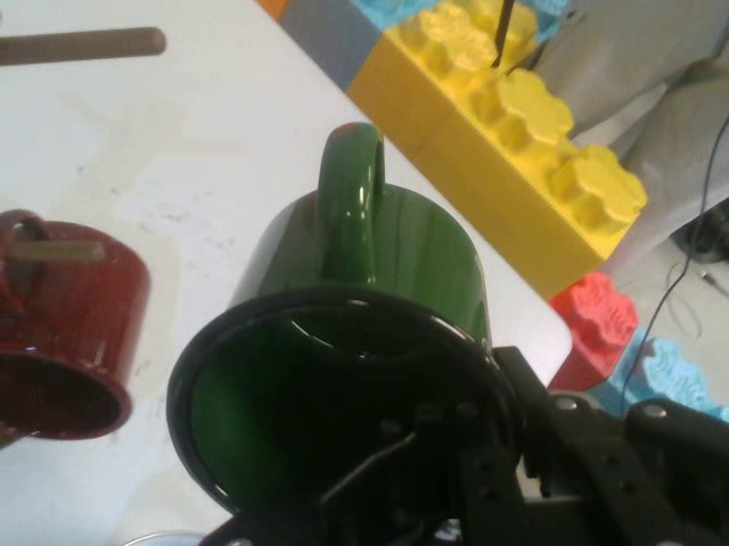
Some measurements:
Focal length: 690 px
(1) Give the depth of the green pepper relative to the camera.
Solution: No green pepper in view, so I can't say.
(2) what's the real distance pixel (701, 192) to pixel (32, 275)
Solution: The distance separating pixel (701, 192) and pixel (32, 275) is roughly 91.2 cm.
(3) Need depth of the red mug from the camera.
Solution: The red mug appears at a camera distance of 34.9 cm.
